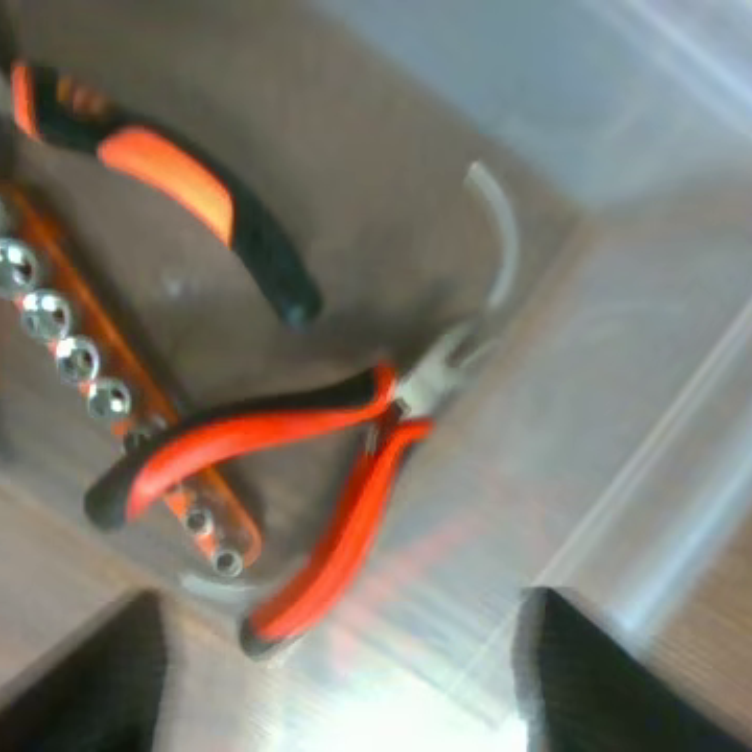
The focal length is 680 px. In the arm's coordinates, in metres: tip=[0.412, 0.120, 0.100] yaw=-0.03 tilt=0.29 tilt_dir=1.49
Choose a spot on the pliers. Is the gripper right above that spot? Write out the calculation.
Pliers: at (374, 400)
Going straight down, the gripper lands at: (334, 444)
Error right in the image ≈ 0.010 m
Error up in the image ≈ 0.017 m
Image right, in the arm's axes = (cos(yaw), sin(yaw)) = (cos(-0.03), sin(-0.03)) = (1.000, -0.030)
Image up, in the arm's axes = (-sin(yaw), cos(yaw)) = (0.030, 1.000)
Move = error right × image right + error up × image up = 0.010 × (1.000, -0.030) + 0.017 × (0.030, 1.000) = (0.011, 0.017) m
Target = tip + move = (0.412, 0.120) + (0.011, 0.017) = (0.423, 0.137) m
Distance to move = √(0.011² + 0.017²) = 0.02025 m
Lined up (within 0.02 m)? 0.02025 ≥ 0.02, so no
